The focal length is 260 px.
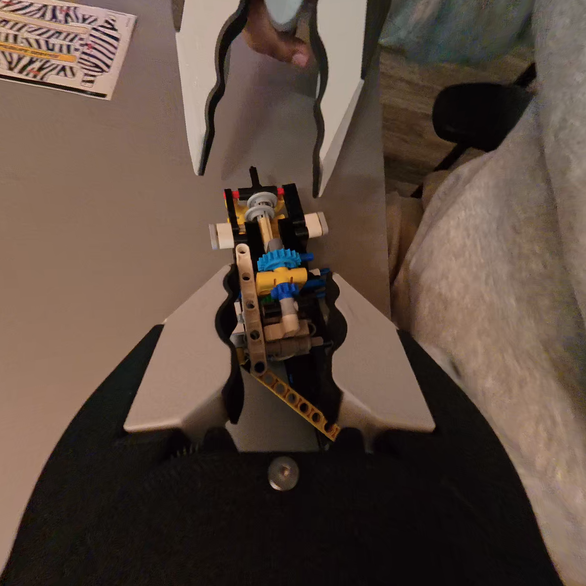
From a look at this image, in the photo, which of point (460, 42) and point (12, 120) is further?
point (460, 42)

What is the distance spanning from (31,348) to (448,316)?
0.23m

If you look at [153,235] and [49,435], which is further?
[153,235]

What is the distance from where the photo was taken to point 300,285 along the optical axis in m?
0.13

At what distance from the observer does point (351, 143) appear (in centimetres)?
24.1

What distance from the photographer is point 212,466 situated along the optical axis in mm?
50

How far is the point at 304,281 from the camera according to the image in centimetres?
12.8

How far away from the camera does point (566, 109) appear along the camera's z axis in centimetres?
13.2

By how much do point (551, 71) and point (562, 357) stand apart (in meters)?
0.15

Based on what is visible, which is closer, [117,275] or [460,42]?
[117,275]

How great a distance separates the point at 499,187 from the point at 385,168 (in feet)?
3.97

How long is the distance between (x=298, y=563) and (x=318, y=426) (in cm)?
9.9

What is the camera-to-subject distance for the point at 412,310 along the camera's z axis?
176mm

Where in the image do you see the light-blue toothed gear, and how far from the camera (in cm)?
[278,260], 12.2 cm

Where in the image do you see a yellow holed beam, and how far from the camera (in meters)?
(299, 404), 0.131 meters

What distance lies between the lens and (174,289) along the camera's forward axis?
167 mm

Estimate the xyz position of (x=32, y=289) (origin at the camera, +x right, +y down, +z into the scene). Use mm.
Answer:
(-155, -2, 150)

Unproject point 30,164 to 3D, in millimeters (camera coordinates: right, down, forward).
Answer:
(-180, -88, 175)

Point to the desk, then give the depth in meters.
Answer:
(80, 223), 0.169 meters

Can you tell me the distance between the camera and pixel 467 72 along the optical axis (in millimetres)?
1613

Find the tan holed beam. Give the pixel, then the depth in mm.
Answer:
(251, 309), 129 mm
